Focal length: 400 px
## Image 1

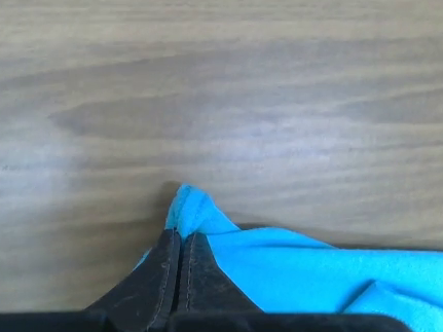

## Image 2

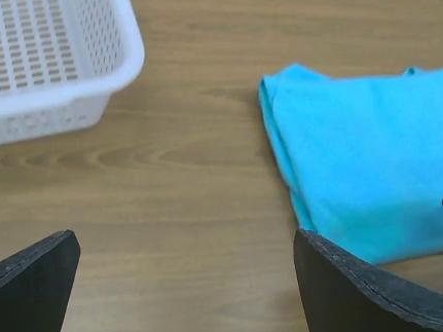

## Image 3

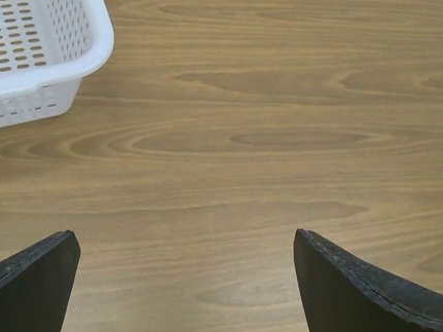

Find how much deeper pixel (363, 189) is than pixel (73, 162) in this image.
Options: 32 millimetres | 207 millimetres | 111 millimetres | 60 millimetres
60 millimetres
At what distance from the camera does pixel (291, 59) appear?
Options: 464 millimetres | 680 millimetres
464 millimetres
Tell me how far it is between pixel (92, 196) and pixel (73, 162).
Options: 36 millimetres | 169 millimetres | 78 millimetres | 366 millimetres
36 millimetres
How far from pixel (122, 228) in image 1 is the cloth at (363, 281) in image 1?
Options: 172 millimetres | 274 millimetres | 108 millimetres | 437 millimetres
108 millimetres
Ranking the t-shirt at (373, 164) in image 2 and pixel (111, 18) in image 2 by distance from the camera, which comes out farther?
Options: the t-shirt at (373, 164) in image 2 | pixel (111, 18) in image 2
the t-shirt at (373, 164) in image 2
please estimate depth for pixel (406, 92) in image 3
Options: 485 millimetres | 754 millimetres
485 millimetres
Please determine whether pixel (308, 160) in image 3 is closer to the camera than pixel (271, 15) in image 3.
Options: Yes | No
Yes
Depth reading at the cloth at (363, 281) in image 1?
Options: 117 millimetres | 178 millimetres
178 millimetres
